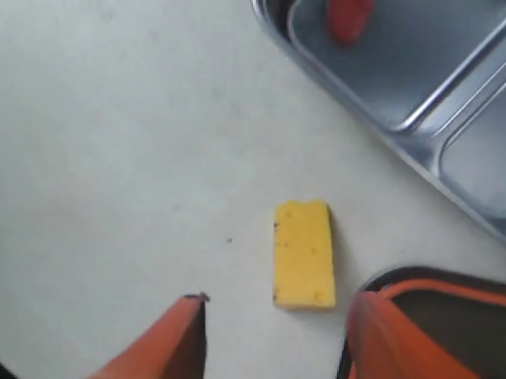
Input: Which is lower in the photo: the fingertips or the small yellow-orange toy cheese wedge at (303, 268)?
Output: the fingertips
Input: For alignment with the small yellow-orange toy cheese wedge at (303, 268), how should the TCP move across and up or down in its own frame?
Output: right: 0.5in and down: 2.0in
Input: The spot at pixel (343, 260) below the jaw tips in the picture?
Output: no
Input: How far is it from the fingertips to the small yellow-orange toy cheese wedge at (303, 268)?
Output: 5.3in
